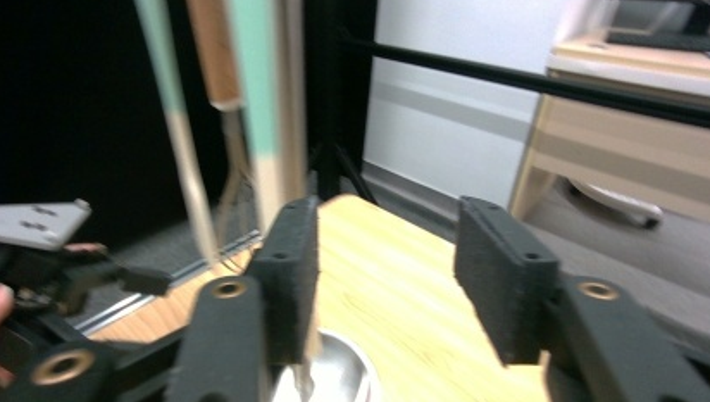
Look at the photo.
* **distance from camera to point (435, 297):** 47 cm.
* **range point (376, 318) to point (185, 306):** 23 cm.
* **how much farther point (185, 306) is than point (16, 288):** 20 cm.
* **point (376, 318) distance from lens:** 44 cm.
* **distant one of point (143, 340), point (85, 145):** Point (85, 145).
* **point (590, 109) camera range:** 118 cm.
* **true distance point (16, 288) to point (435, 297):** 40 cm.
